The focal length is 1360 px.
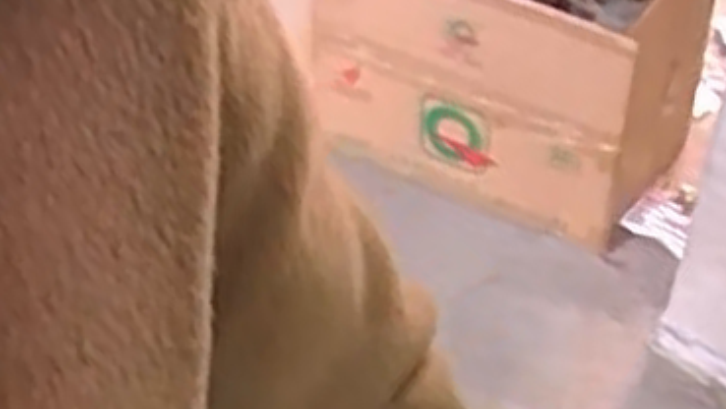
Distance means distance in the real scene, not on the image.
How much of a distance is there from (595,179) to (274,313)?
1.159 meters

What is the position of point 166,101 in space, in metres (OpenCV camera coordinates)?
(-0.030, -0.016, 0.212)

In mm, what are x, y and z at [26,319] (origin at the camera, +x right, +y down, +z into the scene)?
(-50, 17, 207)

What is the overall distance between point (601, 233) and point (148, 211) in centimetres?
129.7

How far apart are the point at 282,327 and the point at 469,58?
3.806 ft

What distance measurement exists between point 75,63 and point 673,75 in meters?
1.294

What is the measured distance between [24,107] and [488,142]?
1288 mm

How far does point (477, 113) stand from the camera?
4.809 ft

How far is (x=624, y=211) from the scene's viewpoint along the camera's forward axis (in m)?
1.525

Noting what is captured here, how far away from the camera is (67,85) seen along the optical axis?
8.09 inches

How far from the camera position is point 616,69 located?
52.43 inches

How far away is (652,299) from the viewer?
1.435 meters

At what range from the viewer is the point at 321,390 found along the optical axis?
0.306 meters

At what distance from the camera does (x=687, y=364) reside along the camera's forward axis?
4.533ft

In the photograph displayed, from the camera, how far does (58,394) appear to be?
20.8 cm

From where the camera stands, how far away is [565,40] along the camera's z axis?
135.4cm

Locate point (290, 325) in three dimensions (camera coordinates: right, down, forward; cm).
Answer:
(-1.5, 2.6, 29.5)

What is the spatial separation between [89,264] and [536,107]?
4.030 feet
